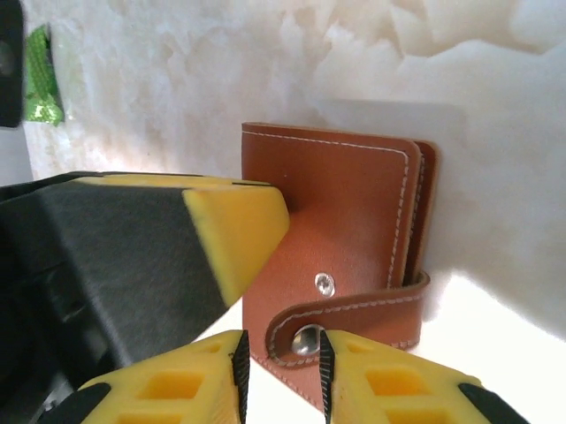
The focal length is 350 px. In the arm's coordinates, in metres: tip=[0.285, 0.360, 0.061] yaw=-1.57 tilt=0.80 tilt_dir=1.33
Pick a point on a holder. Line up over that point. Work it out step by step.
Holder: pixel (345, 221)
Going straight down, the gripper lands at: (288, 344)
Gap right in the picture ≈ -0.005 m, after correcting for the viewing angle (in raw pixels, the point is right of the landing spot)
Gap up in the picture ≈ 0.027 m
Picture right, in the arm's axes = (cos(yaw), sin(yaw)) = (cos(-1.57), sin(-1.57)) = (0.001, -1.000)
Picture up, in the arm's axes = (-sin(yaw), cos(yaw)) = (1.000, 0.001)
Move = gap right · picture right + gap up · picture up = -0.005 · (0.001, -1.000) + 0.027 · (1.000, 0.001) = (0.027, 0.005) m
New position = tip + move = (0.285, 0.360) + (0.027, 0.005) = (0.312, 0.365) m
Length of the move = √(0.027² + 0.005²) = 0.027 m
Already lined up (within 0.02 m)? 0.027 ≥ 0.02, so no
